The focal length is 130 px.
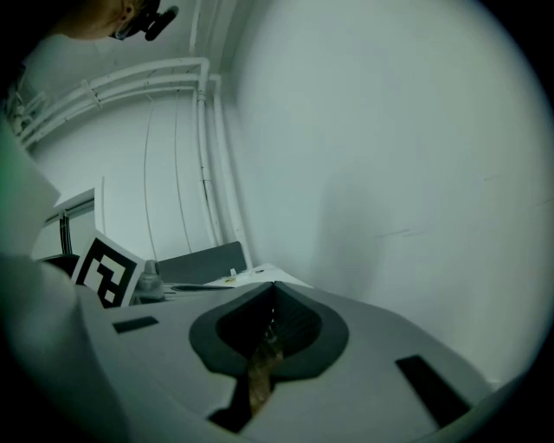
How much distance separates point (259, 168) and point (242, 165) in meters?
0.277

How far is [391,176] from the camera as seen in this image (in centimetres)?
30.3

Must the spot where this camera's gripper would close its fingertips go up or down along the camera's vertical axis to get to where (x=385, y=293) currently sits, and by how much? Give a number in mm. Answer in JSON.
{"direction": "down", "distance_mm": 218}

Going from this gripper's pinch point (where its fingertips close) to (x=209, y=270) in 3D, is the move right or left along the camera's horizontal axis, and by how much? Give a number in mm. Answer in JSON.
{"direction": "left", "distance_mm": 489}

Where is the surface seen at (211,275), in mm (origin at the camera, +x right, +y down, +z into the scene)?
(-487, 413, 875)

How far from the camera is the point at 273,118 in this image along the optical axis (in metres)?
0.726

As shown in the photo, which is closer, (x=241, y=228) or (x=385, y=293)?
(x=385, y=293)

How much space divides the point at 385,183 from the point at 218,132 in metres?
1.378

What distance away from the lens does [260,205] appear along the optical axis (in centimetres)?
116.5

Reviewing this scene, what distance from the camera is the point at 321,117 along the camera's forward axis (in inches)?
17.68

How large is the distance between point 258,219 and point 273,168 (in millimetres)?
524

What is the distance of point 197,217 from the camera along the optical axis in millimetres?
984

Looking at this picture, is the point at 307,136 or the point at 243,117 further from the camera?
the point at 243,117

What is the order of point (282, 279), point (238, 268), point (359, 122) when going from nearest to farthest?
point (359, 122) → point (282, 279) → point (238, 268)

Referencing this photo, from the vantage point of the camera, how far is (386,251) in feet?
1.162

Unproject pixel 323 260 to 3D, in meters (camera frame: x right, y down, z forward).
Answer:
(0.233, 0.208, 0.632)

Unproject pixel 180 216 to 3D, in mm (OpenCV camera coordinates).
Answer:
(-783, -27, 926)

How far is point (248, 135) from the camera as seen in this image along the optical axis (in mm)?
1088

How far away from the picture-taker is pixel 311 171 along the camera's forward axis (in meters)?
0.582

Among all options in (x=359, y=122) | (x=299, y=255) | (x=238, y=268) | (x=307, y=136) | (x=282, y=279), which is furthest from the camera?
(x=238, y=268)

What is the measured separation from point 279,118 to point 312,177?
0.457m

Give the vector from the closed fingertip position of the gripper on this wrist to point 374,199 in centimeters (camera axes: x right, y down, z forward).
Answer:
(32.0, -12.0, 26.0)

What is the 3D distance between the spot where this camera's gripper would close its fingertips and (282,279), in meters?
0.682

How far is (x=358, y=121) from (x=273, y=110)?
601 mm

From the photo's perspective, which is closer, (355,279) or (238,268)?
(355,279)

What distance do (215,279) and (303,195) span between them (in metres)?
0.853

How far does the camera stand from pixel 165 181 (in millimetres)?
883
